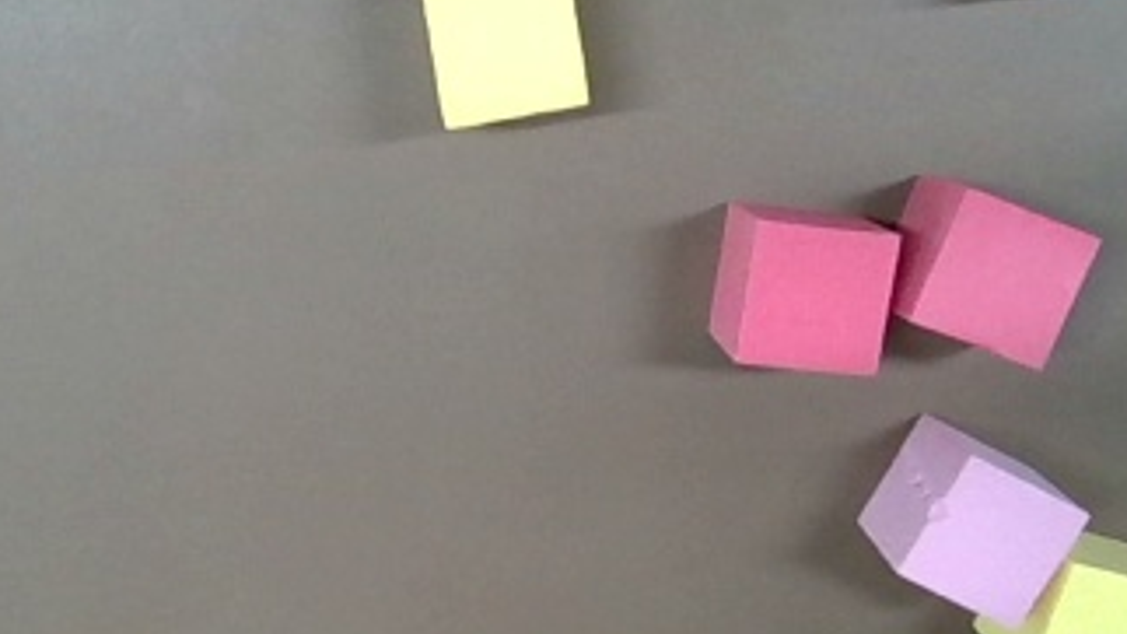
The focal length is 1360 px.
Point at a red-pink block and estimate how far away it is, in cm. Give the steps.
Pixel: (806, 281)
Edge pixels: (792, 371), (815, 215)
Size in pixels = √((815 − 792)² + (371 − 215)²) = 158 px
Physical size ≈ 6.4 cm
Depth = focal length × physical size ÷ size in pixels = 1360 × 6.4 ÷ 158 = 55.1 cm
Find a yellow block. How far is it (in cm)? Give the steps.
Pixel: (505, 12)
Edge pixels: (431, 49), (576, 26)
Size in pixels = √((576 − 431)² + (49 − 26)²) = 147 px
Physical size ≈ 5.8 cm
Depth = focal length × physical size ÷ size in pixels = 1360 × 5.8 ÷ 147 = 53.7 cm
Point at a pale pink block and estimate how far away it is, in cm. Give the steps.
Pixel: (964, 520)
Edge pixels: (888, 474), (1053, 575)
Size in pixels = √((1053 − 888)² + (575 − 474)²) = 193 px
Physical size ≈ 7.9 cm
Depth = focal length × physical size ÷ size in pixels = 1360 × 7.9 ÷ 193 = 55.7 cm
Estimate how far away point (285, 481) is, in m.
0.64
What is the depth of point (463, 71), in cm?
54.3
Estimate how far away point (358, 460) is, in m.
0.64
